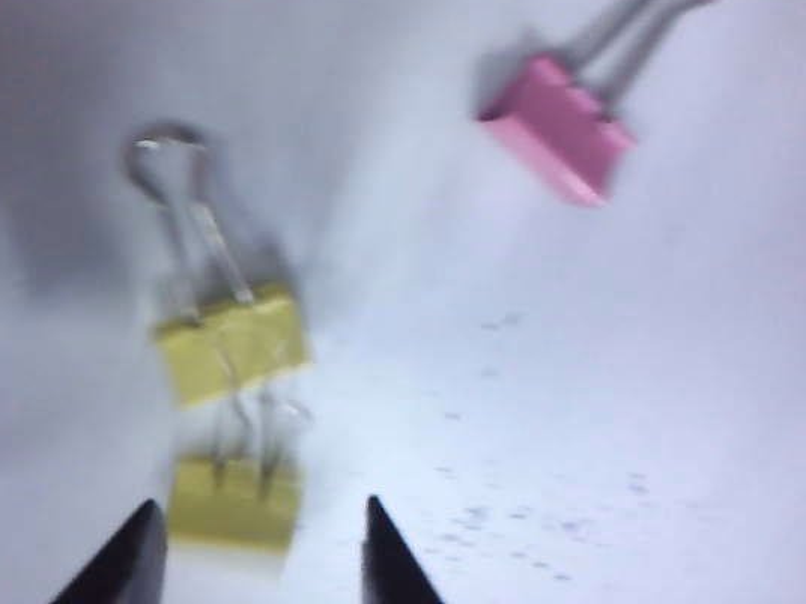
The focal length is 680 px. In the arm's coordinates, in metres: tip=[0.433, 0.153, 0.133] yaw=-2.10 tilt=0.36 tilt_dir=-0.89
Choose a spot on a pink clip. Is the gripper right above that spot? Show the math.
Pink clip: pixel (558, 129)
Where the gripper would land: (263, 381)
Gap right in the image ≈ 0.052 m
Gap up in the image ≈ 0.051 m
Image right, in the arm's axes = (cos(yaw), sin(yaw)) = (cos(-2.10), sin(-2.10)) = (-0.505, -0.863)
Image up, in the arm's axes = (-sin(yaw), cos(yaw)) = (0.863, -0.505)
Move = gap right * image right + gap up * image up = 0.052 * (-0.505, -0.863) + 0.051 * (0.863, -0.505) = (0.018, -0.071) m
Target = tip + move = (0.433, 0.153) + (0.018, -0.071) = (0.451, 0.082) m
Distance to move = sqrt(0.018^2 + (-0.071)^2) = 0.073 m
Lined up (within 0.02 m)? 0.073 >= 0.02, so no
